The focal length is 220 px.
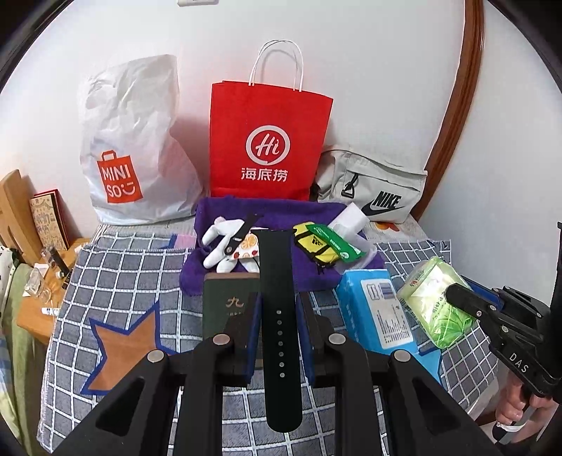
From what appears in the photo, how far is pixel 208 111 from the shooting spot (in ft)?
1.331

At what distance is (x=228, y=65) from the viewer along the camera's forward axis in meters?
0.342

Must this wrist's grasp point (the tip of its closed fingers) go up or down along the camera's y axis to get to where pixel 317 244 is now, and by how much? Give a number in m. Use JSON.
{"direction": "up", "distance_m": 0.033}

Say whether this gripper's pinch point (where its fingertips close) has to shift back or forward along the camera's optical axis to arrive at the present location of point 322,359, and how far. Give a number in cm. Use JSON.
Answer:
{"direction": "back", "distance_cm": 5.9}

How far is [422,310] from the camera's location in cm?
15.1

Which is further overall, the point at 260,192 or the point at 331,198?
the point at 331,198

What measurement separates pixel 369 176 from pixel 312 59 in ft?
1.046

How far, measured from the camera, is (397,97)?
17.27 inches

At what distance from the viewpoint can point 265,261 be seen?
0.455ft

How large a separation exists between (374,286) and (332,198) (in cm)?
26.6

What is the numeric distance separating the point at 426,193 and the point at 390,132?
0.299 m

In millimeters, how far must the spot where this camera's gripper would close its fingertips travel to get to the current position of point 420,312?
130

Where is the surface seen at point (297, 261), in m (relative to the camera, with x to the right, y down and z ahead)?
(0.036, 0.031, 0.393)

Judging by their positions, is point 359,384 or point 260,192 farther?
point 260,192

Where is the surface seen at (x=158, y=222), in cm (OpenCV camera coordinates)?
(-25.1, -4.5, 40.4)

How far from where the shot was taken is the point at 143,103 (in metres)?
0.224

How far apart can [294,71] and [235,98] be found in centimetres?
18.9

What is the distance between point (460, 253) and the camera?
1.760ft

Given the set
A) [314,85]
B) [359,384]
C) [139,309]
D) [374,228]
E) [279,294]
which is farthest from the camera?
[374,228]

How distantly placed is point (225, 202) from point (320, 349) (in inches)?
15.98

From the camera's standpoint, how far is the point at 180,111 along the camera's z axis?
0.390m

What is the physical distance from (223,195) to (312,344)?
428mm

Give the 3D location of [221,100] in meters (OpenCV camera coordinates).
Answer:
(-0.099, -0.254, 0.310)

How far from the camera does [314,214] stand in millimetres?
492

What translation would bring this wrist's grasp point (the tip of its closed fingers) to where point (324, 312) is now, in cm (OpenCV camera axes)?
(7.5, 7.5, 19.9)

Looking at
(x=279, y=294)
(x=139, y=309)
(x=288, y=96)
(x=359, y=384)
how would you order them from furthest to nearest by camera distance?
(x=288, y=96) > (x=139, y=309) > (x=279, y=294) > (x=359, y=384)

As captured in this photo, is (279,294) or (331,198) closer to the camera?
(279,294)
